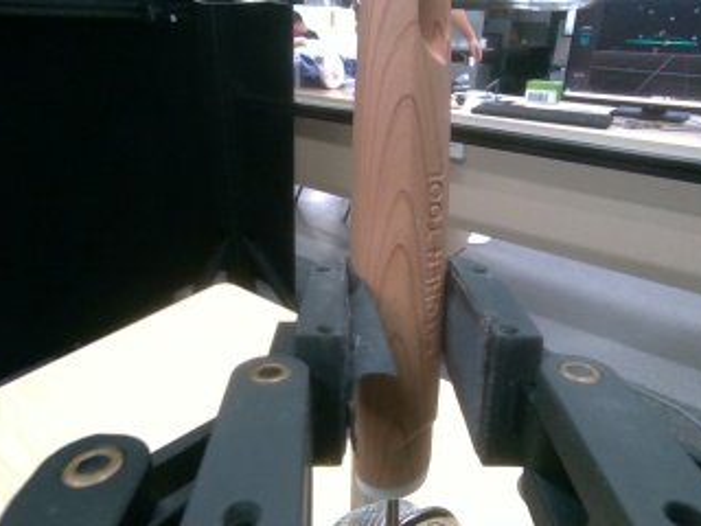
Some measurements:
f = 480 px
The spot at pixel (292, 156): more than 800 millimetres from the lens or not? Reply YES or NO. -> YES
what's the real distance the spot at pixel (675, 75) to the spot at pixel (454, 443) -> 1493 millimetres
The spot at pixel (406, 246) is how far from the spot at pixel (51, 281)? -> 1319 millimetres
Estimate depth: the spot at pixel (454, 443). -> 481 millimetres
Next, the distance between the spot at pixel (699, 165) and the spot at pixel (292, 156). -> 1103 millimetres
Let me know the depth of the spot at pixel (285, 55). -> 1415 millimetres
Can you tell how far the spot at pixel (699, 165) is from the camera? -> 1050 millimetres
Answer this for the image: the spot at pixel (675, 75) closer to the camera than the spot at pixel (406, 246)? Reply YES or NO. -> NO
